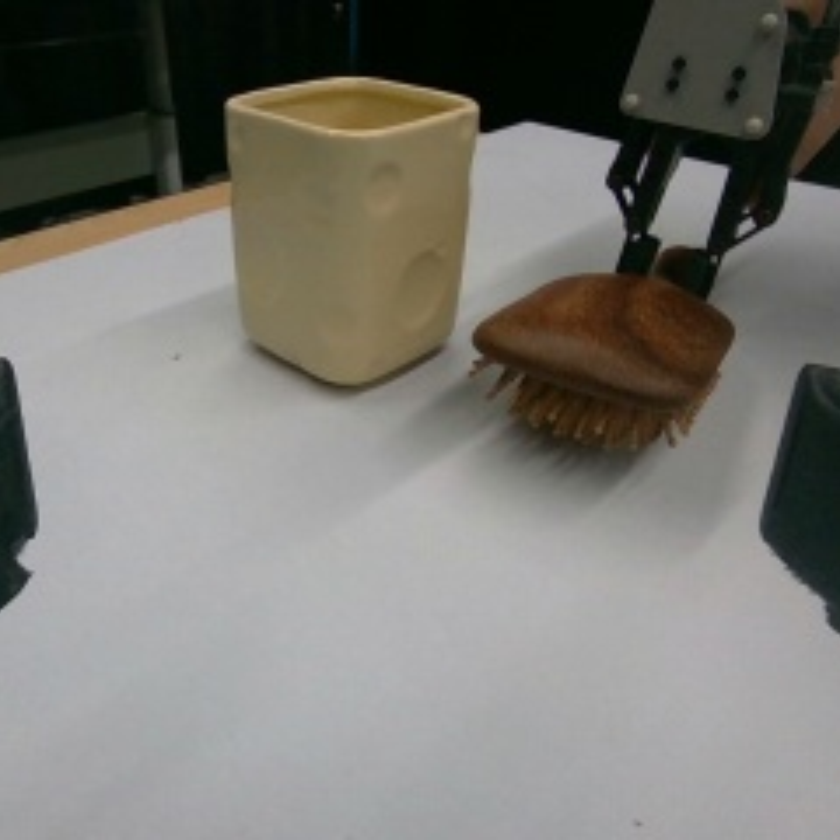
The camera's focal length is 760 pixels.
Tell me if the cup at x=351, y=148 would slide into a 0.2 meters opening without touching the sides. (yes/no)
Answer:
Yes
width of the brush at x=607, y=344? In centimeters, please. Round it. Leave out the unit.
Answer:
8
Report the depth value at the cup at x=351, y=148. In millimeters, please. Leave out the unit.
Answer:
266
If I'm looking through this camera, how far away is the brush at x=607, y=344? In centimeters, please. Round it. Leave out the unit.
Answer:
26
